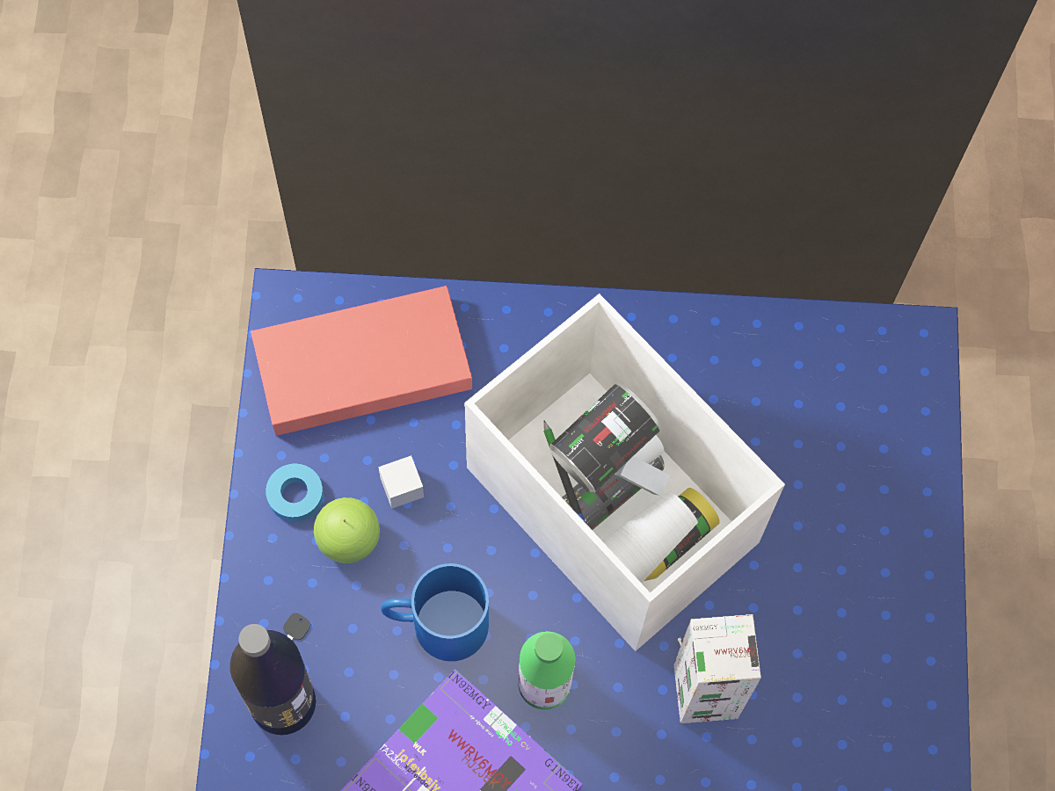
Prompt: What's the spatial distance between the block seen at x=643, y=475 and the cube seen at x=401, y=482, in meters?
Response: About 0.29 m

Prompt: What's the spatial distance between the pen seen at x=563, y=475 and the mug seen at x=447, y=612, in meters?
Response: About 0.21 m

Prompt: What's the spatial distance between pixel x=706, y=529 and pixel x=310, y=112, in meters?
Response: About 0.74 m

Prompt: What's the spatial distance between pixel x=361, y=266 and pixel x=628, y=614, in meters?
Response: About 0.93 m

